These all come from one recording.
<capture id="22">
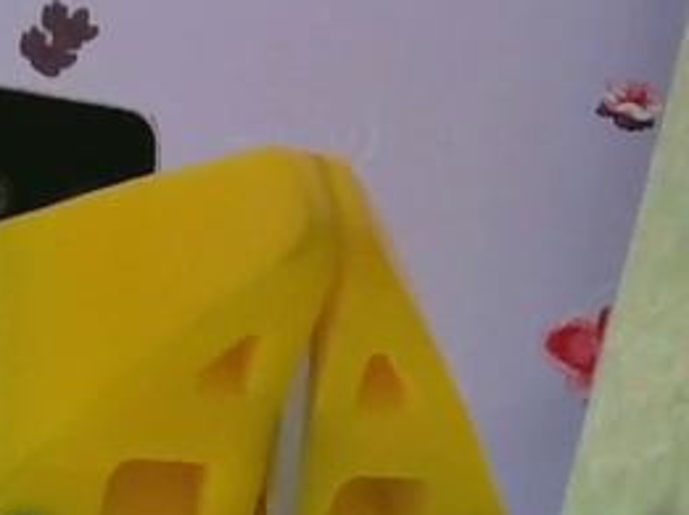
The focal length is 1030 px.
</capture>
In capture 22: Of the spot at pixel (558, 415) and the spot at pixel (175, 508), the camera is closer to the spot at pixel (175, 508).
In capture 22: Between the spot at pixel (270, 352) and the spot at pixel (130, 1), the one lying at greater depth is the spot at pixel (130, 1).
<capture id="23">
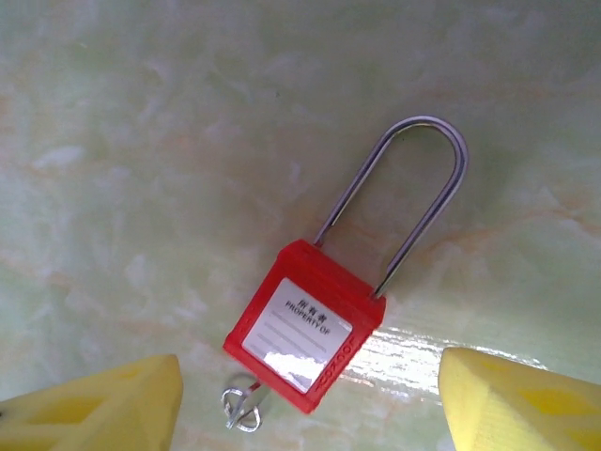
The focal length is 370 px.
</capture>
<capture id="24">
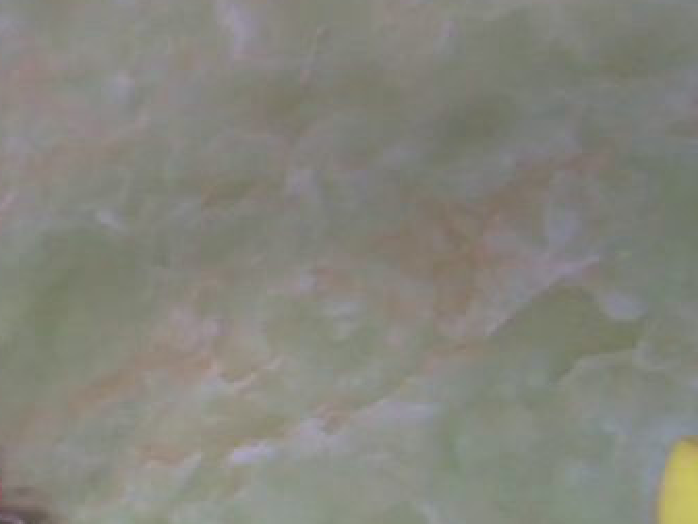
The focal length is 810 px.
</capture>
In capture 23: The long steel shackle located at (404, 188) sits 12.3 cm from the camera.
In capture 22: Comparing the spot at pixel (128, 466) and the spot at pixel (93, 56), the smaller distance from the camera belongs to the spot at pixel (128, 466).
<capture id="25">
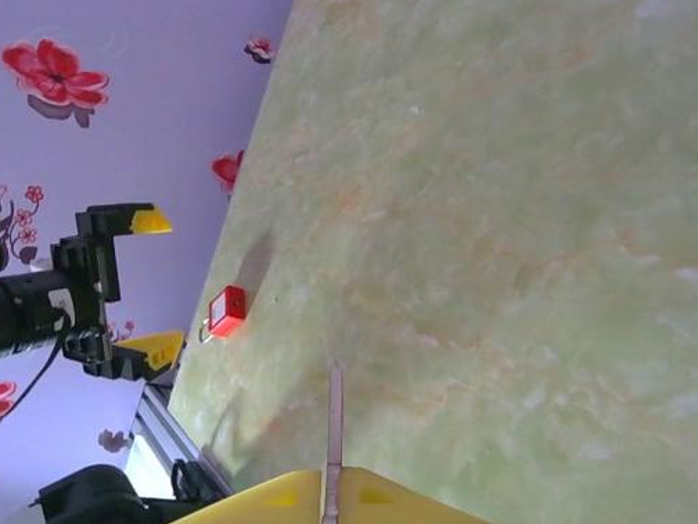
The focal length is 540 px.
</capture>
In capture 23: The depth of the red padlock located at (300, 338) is 12.1 cm.
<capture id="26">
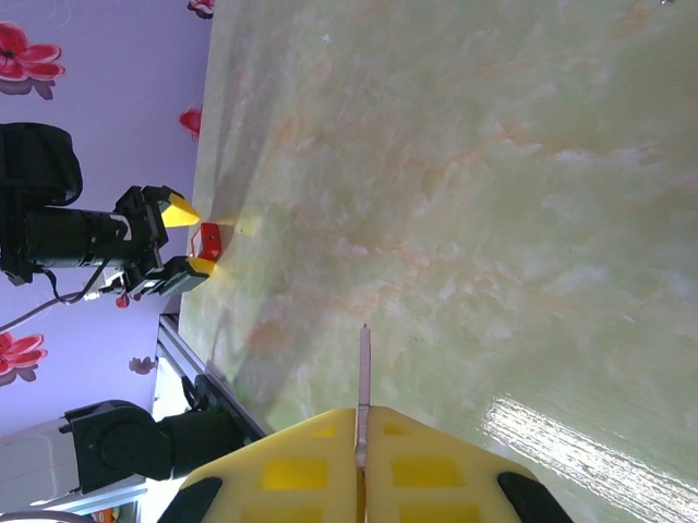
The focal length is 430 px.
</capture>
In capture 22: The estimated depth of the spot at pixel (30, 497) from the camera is 8.0 cm.
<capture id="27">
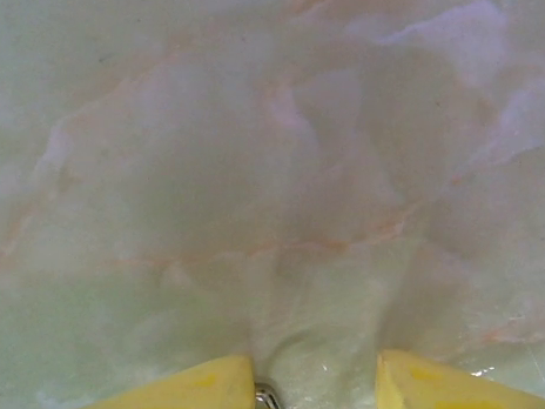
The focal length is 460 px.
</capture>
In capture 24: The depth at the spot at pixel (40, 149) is 33.4 cm.
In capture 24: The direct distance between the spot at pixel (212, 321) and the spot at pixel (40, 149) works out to 11.3 cm.
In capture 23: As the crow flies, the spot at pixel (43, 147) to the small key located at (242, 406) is 14.5 cm.
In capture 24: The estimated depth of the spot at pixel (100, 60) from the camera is 34.2 cm.
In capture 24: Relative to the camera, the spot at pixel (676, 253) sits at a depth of 28.1 cm.
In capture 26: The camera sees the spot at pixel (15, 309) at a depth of 58.6 cm.
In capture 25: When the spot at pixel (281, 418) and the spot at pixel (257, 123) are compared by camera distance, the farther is the spot at pixel (257, 123).
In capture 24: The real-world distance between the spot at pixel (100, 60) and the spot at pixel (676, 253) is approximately 24.0 cm.
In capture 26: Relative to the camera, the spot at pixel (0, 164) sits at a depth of 35.9 cm.
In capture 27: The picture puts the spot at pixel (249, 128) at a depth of 8.5 cm.
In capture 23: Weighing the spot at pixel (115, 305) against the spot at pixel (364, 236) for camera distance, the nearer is the spot at pixel (364, 236).
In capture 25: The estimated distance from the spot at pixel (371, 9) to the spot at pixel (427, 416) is 39.0 cm.
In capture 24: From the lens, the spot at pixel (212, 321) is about 30.0 cm away.
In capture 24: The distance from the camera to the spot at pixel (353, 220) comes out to 30.2 cm.
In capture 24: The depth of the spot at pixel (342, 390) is 28.6 cm.
